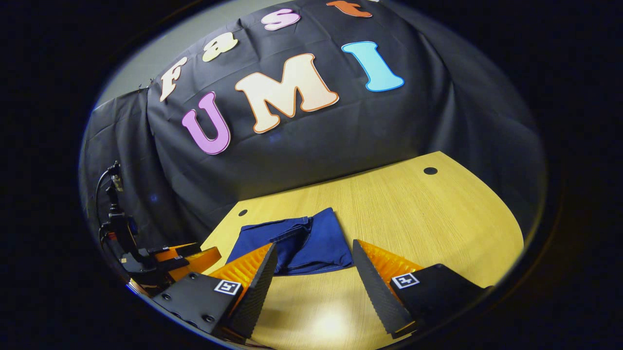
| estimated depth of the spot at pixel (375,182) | 0.552 metres |
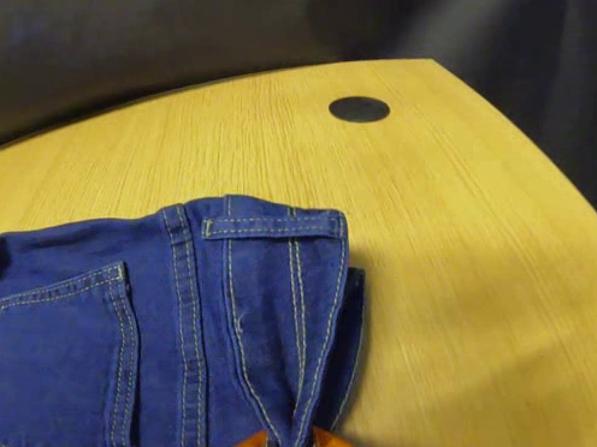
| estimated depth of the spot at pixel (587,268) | 0.163 metres |
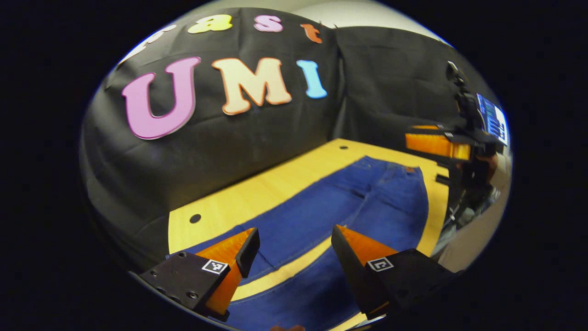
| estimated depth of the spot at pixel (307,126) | 0.714 metres |
